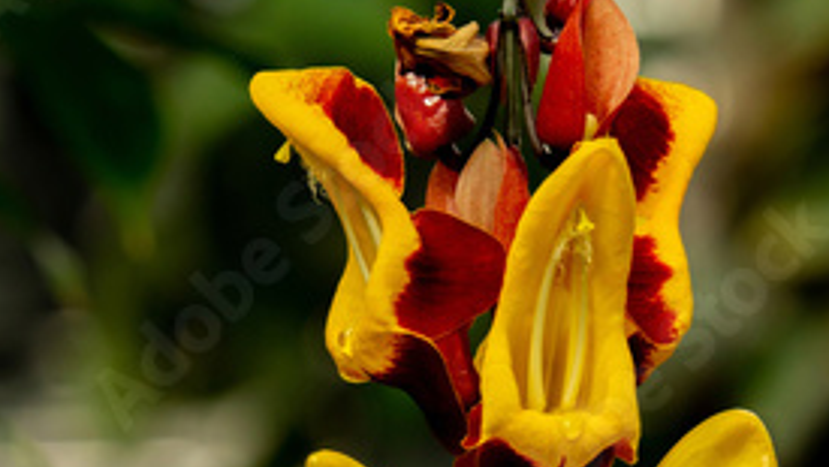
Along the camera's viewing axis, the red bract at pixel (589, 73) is 13.4 inches out.
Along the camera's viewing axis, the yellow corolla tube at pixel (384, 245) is 13.1 inches out.
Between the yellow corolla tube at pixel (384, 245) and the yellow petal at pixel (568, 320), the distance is 0.9 inches.
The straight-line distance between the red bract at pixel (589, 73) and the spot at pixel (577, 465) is 1.9 inches.
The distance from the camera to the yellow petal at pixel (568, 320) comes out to 13.4 inches.
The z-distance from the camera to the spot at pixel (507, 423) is 12.9 inches.
